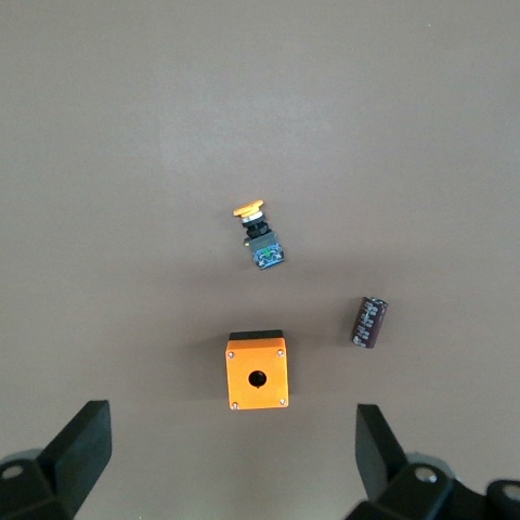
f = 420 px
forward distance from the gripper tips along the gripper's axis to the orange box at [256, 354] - 32.8 centimeters
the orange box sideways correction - 0.4 centimeters to the right
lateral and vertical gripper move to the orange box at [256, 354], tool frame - 0.4 centimeters to the right, then 9.0 centimeters down
